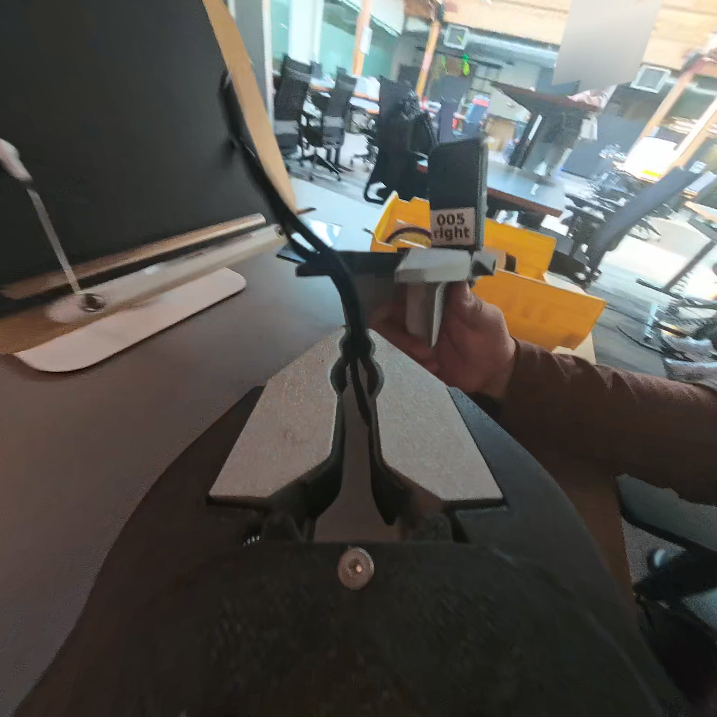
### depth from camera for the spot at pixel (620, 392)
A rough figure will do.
27 cm

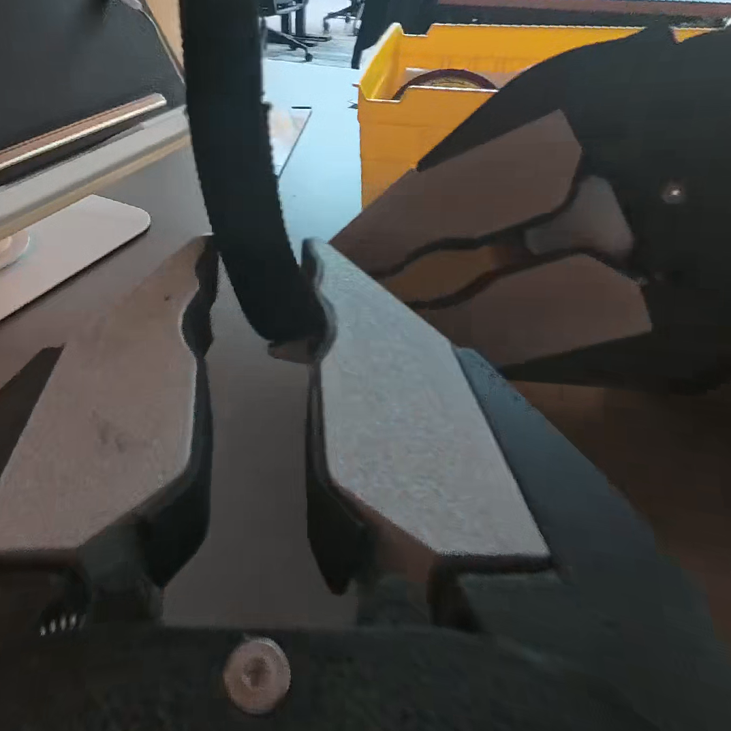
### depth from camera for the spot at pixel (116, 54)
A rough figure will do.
28 cm

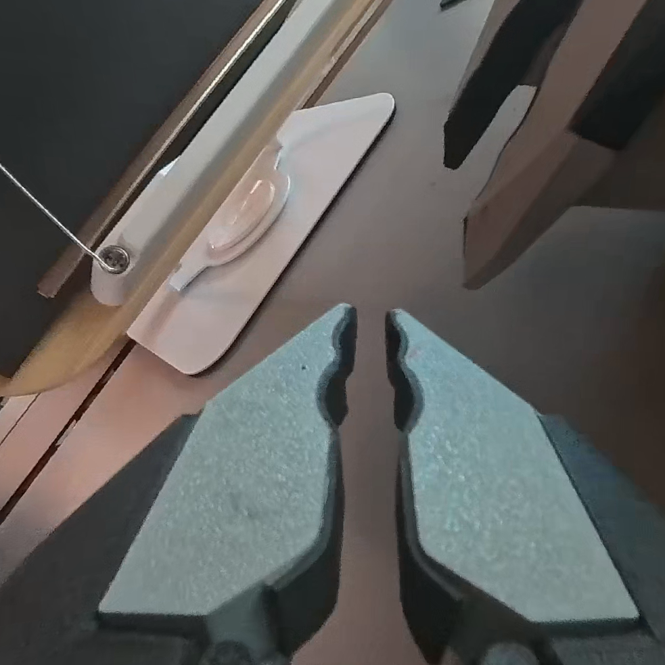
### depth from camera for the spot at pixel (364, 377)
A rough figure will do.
23 cm

